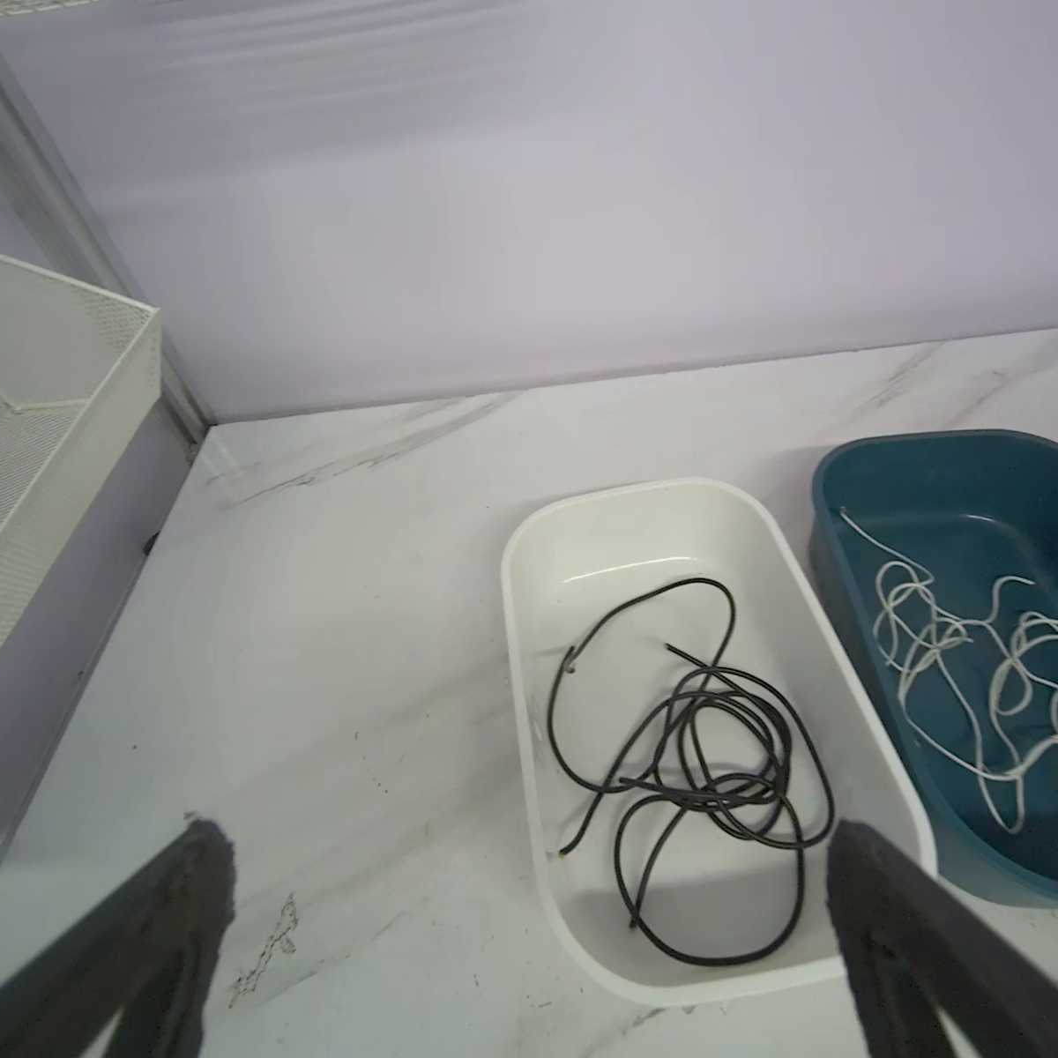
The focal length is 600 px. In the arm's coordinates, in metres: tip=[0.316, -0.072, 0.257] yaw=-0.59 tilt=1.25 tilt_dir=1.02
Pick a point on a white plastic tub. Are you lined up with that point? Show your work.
White plastic tub: pixel (606, 545)
Where the gripper would land, going straight down: (588, 1048)
Error right in the picture ≈ 0.030 m
Error up in the picture ≈ 0.239 m
Picture right, in the arm's axes = (cos(yaw), sin(yaw)) = (cos(-0.59), sin(-0.59)) = (0.831, -0.556)
Picture up, in the arm's axes = (-sin(yaw), cos(yaw)) = (0.556, 0.831)
Move = error right × picture right + error up × picture up = 0.030 × (0.831, -0.556) + 0.239 × (0.556, 0.831) = (0.158, 0.182) m
New position = tip + move = (0.316, -0.072) + (0.158, 0.182) = (0.474, 0.110) m
Length of the move = √(0.158² + 0.182²) = 0.241 m
Lined up (within 0.02 m)? 0.241 ≥ 0.02, so no
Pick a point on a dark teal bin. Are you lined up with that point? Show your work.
Dark teal bin: pixel (987, 504)
Where the gripper would land, going straight down: (588, 1048)
Error right in the picture ≈ 0.285 m
Error up in the picture ≈ 0.252 m
Picture right, in the arm's axes = (cos(yaw), sin(yaw)) = (cos(-0.59), sin(-0.59)) = (0.831, -0.556)
Picture up, in the arm's axes = (-sin(yaw), cos(yaw)) = (0.556, 0.831)
Move = error right × picture right + error up × picture up = 0.285 × (0.831, -0.556) + 0.252 × (0.556, 0.831) = (0.377, 0.051) m
New position = tip + move = (0.316, -0.072) + (0.377, 0.051) = (0.693, -0.021) m
Length of the move = √(0.377² + 0.051²) = 0.380 m
Lined up (within 0.02 m)? 0.380 ≥ 0.02, so no
